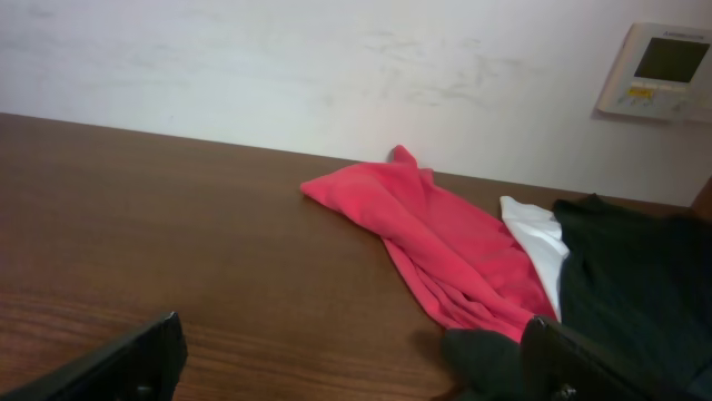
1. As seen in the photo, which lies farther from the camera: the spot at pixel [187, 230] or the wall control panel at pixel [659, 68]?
wall control panel at pixel [659, 68]
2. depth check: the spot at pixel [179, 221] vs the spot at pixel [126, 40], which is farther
spot at pixel [126, 40]
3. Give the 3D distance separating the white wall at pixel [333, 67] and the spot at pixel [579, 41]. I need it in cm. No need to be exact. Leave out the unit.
37
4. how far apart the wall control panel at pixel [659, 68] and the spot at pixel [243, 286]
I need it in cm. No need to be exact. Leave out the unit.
65
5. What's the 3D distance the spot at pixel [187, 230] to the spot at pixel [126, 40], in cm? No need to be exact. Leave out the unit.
37
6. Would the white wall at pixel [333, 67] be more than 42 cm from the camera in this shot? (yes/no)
Yes.
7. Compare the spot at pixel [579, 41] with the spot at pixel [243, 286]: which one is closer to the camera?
spot at pixel [243, 286]
